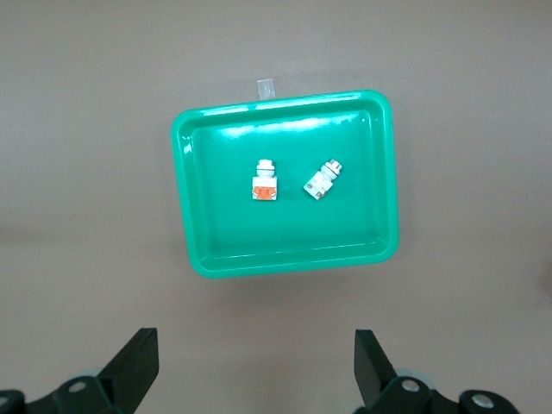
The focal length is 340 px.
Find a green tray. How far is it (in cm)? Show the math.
Location: (238, 236)
Opposite edges: (179, 196), (394, 173)
Size in the image = √((394 − 179)² + (196 − 173)²) = 216 px
Actual size ≈ 33.1 cm
Distance = focal length × actual size / size in the image = 340 × 33.1 / 216 = 52.1 cm
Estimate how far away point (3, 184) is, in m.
0.55
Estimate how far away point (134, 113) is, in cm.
52.5
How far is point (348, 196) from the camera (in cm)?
54.0
